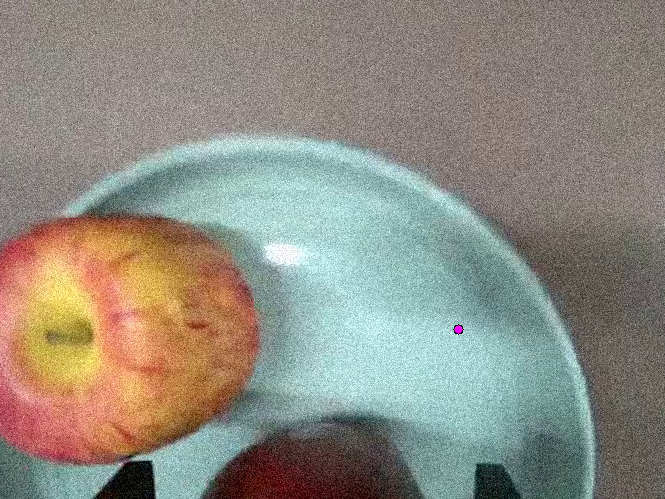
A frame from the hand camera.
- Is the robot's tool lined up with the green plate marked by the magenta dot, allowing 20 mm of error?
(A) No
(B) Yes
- A
